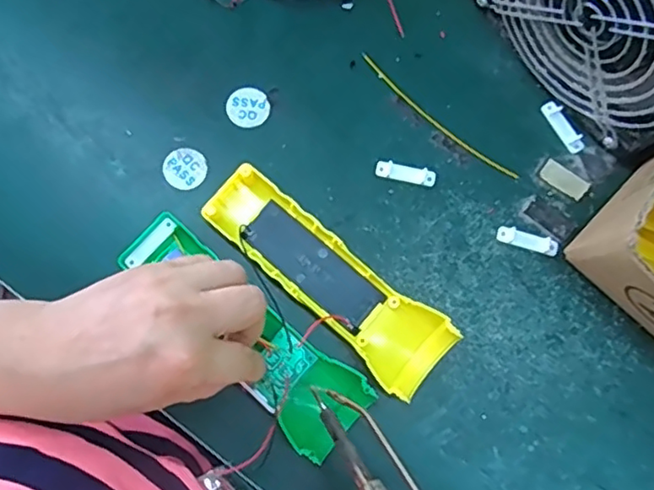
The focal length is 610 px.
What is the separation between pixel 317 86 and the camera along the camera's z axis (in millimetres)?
403

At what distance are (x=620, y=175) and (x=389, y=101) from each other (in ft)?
0.51

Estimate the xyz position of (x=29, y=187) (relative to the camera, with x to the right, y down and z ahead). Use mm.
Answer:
(-188, -36, 377)

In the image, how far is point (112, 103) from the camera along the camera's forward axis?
39.0cm

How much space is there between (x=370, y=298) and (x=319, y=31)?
185 millimetres

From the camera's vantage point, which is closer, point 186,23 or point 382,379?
point 382,379

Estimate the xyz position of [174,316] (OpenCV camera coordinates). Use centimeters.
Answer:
(-6.6, 3.1, 26.2)

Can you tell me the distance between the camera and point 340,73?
0.41 m

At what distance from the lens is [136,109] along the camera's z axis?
390 millimetres

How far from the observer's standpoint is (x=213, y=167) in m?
0.39

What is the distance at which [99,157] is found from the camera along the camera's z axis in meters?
0.38

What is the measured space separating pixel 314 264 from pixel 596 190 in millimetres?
188

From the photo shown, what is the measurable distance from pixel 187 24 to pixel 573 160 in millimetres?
269

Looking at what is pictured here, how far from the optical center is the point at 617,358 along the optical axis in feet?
1.25

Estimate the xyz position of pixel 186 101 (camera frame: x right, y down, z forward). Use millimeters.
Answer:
(-92, -94, 394)

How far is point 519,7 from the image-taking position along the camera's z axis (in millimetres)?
377

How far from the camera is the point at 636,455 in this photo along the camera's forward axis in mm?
370

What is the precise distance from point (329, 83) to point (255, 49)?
2.17 inches

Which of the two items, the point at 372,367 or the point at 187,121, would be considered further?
the point at 187,121

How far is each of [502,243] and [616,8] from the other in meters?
0.14

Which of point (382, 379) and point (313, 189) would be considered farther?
point (313, 189)
